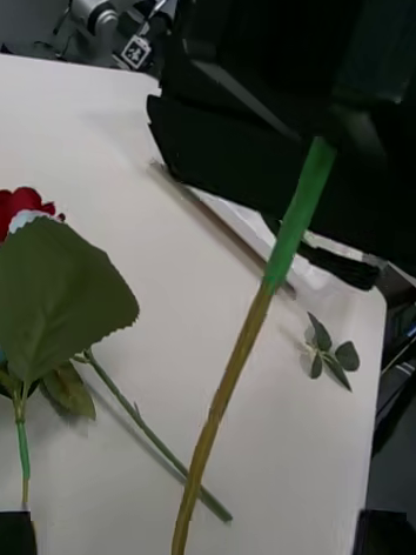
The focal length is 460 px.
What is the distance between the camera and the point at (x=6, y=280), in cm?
Around 24.0 centimetres.
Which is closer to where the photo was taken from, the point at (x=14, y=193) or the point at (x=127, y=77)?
That would be the point at (x=14, y=193).
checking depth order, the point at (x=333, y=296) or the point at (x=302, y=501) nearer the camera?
The point at (x=302, y=501), it seems.
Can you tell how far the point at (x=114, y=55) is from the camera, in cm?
The depth is 206.9 centimetres.
